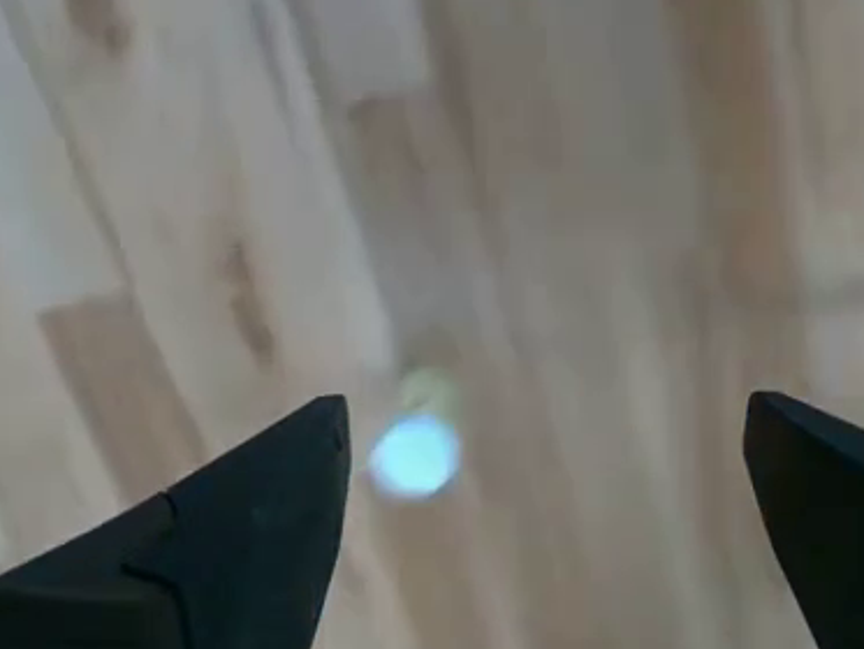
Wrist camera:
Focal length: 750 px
**From the fingertips, how far forward (along the gripper axis) is the pale bottle @ [415, 460]?**
4.7 inches

**From the wrist camera view, is the pale bottle @ [415, 460] on the gripper's left side?**
yes

